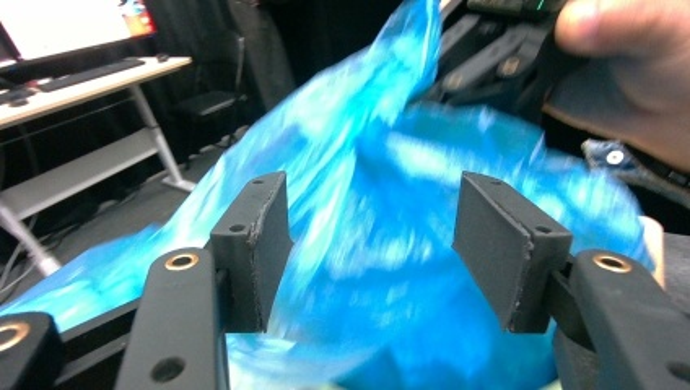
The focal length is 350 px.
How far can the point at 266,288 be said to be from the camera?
0.280ft

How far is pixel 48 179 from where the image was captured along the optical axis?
1.684 meters

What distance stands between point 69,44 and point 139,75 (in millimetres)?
430

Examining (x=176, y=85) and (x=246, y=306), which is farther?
(x=176, y=85)

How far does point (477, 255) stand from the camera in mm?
97

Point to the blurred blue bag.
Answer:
(383, 220)

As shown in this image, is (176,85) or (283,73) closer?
(283,73)

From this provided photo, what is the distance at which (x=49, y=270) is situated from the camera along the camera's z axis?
63.15 inches

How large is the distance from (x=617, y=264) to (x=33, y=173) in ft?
7.460

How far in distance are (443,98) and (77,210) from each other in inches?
92.62

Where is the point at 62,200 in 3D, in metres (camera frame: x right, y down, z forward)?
(-1.515, 0.028, 1.878)

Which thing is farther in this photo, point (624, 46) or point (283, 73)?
point (283, 73)

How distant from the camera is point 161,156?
2051mm

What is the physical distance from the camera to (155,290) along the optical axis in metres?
0.063

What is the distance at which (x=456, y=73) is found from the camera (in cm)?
15.7

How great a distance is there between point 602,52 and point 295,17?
1.504m

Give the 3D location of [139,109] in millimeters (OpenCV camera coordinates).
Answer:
(-1135, -473, 1933)

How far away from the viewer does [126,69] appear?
169.4cm
